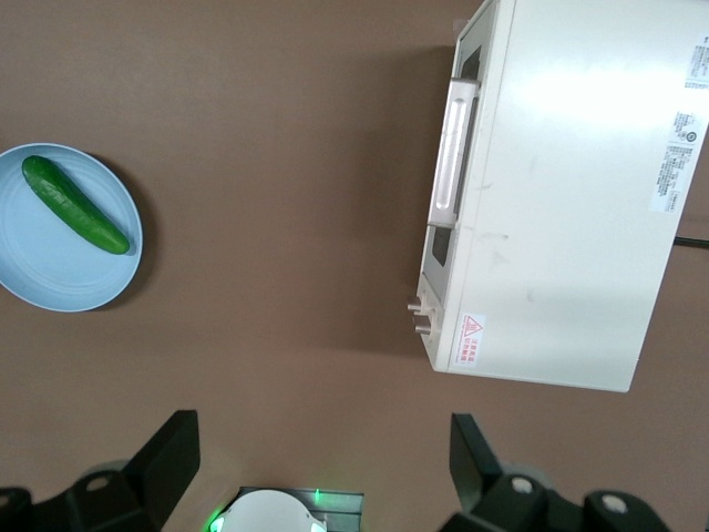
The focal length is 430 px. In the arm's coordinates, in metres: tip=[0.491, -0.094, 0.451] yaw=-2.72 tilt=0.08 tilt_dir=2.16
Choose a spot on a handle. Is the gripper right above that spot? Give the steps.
Handle: pixel (449, 156)
Where the gripper would land: (349, 236)
Gap right in the image ~ 0.096 m
Gap up in the image ~ 0.099 m
Image right, in the arm's axes = (cos(yaw), sin(yaw)) = (cos(-2.72), sin(-2.72)) = (-0.912, -0.409)
Image up, in the arm's axes = (-sin(yaw), cos(yaw)) = (0.409, -0.912)
Move = gap right * image right + gap up * image up = 0.096 * (-0.912, -0.409) + 0.099 * (0.409, -0.912) = (-0.047, -0.130) m
New position = tip + move = (0.491, -0.094) + (-0.047, -0.130) = (0.444, -0.224) m
Distance to move = sqrt((-0.047)**2 + (-0.130)**2) = 0.138 m
Lined up (within 0.02 m)? 0.138 >= 0.02, so no
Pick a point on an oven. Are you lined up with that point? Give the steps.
Oven: pixel (566, 188)
Where the gripper would land: (349, 236)
Gap right in the image ~ 0.199 m
Gap up in the image ~ 0.070 m
Image right, in the arm's axes = (cos(yaw), sin(yaw)) = (cos(-2.72), sin(-2.72)) = (-0.912, -0.409)
Image up, in the arm's axes = (-sin(yaw), cos(yaw)) = (0.409, -0.912)
Move = gap right * image right + gap up * image up = 0.199 * (-0.912, -0.409) + 0.070 * (0.409, -0.912) = (-0.153, -0.145) m
New position = tip + move = (0.491, -0.094) + (-0.153, -0.145) = (0.338, -0.239) m
Distance to move = sqrt((-0.153)**2 + (-0.145)**2) = 0.211 m
Lined up (within 0.02 m)? 0.211 >= 0.02, so no
